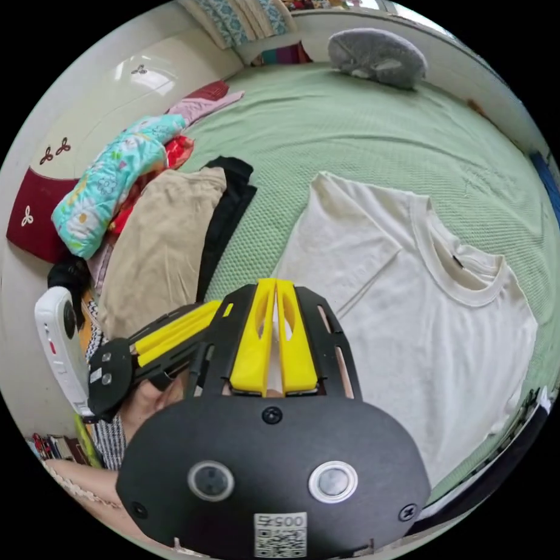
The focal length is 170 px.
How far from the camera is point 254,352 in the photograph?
0.07m

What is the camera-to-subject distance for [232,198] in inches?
8.23

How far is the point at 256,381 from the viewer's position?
59mm

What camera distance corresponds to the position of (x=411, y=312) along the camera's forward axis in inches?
5.85

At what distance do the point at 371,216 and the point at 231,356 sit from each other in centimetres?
20.5

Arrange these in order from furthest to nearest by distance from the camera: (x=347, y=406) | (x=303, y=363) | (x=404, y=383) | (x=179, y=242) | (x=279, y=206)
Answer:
(x=279, y=206), (x=179, y=242), (x=404, y=383), (x=303, y=363), (x=347, y=406)

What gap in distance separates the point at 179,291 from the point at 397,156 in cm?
37.5

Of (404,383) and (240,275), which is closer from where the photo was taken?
(404,383)

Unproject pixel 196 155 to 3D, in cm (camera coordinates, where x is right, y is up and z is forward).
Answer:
(-22.0, 33.3, 35.1)

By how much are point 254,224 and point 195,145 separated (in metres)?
0.42

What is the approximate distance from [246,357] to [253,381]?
12 mm

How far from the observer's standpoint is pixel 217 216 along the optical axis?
195 mm

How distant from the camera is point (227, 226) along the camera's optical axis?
0.700 ft

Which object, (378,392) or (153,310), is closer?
(378,392)

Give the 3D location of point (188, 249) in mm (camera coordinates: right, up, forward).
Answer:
(-108, 37, 183)

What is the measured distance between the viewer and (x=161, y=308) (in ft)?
0.62

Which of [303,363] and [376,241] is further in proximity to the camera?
[376,241]

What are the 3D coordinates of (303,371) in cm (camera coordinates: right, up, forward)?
(1.0, -3.7, 6.3)

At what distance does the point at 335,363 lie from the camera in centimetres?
6.4

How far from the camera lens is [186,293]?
186 mm

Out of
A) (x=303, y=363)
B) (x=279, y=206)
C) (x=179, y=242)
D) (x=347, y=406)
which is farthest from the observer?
(x=279, y=206)

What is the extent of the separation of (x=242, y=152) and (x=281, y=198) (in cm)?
17.1

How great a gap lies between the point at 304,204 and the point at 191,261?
0.16m
